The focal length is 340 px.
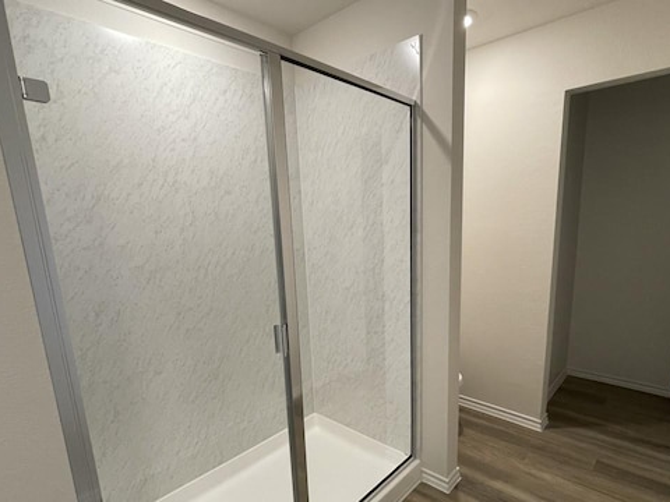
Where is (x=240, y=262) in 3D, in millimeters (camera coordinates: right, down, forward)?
(-558, 71, 2077)

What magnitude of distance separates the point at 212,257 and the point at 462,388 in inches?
81.8

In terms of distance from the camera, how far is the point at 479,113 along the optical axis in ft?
7.37

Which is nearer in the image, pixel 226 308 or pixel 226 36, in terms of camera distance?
pixel 226 36

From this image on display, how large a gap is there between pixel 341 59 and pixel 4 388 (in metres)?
1.98

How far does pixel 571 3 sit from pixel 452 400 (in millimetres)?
2212

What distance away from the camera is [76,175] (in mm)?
1550

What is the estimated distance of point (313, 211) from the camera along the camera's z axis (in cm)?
218

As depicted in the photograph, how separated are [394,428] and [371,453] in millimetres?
238

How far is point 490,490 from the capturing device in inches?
70.8

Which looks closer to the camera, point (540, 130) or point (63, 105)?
point (63, 105)

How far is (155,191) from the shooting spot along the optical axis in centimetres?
177

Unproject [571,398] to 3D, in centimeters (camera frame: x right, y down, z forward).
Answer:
(187, 116, 260)

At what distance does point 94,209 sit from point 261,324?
1067mm

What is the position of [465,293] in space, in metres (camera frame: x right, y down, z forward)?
(0.98, 0.32, 2.50)

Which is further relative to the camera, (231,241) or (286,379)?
(231,241)

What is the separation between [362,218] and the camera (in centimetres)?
203

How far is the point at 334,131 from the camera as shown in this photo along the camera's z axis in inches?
81.5

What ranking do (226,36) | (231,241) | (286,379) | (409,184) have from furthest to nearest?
(231,241), (409,184), (286,379), (226,36)

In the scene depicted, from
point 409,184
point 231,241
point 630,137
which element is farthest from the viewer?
point 630,137

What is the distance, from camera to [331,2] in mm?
1830

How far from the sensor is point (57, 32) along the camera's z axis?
4.74 feet

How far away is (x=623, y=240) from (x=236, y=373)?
10.00ft
